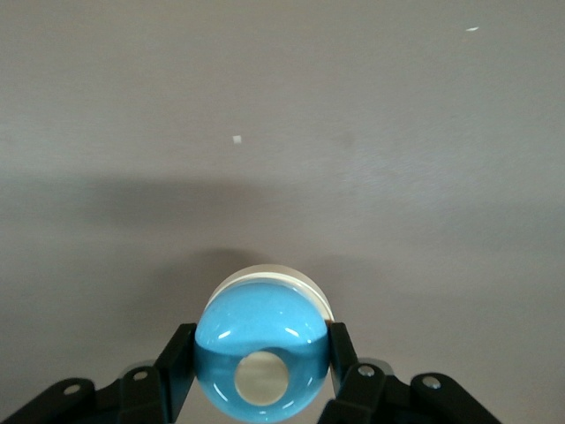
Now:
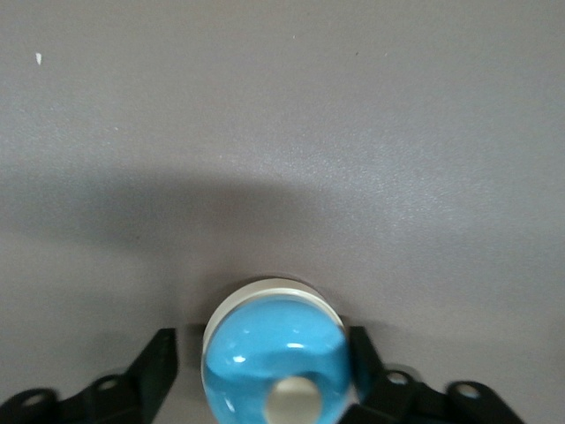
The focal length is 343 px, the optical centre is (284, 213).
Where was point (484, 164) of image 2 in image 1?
[541, 187]
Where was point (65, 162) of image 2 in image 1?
[259, 211]
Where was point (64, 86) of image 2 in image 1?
[254, 159]
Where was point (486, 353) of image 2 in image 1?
[550, 314]
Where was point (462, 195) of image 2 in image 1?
[528, 210]
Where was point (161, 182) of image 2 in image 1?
[326, 220]
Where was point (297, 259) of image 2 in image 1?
[421, 263]
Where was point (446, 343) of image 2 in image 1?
[522, 309]
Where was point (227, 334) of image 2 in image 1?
moved
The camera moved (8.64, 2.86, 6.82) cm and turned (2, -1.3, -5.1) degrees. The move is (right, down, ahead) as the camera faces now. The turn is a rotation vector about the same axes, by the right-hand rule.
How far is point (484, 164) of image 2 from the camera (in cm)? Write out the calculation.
In image 1: (541, 187)
Lens distortion: small
Without the rotation = (541, 187) rotated by (-2, 1.3, 5.1) degrees = (554, 222)
Shift in x = 554 - 484 = 70 px
Pixels from centre = 554 - 284 = 270 px
Depth = (focal length * move right - pixels from centre * move ahead) / shift = (343 * 8.64 - 270 * 6.82) / 70 = (2963.52 - 1841.4) / 70 = 1122.12 / 70 = 16.0 cm
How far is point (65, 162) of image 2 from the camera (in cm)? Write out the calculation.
In image 1: (259, 211)
Lens distortion: small
Without the rotation = (259, 211) rotated by (-2, 1.3, 5.1) degrees = (267, 221)
Shift in x = 267 - 65 = 202 px
Pixels from centre = 267 - 284 = -17 px
Depth = (focal length * move right - pixels from centre * move ahead) / shift = (343 * 8.64 - (-17) * 6.82) / 202 = (2963.52 - (-115.94)) / 202 = 3079.46 / 202 = 15.2 cm
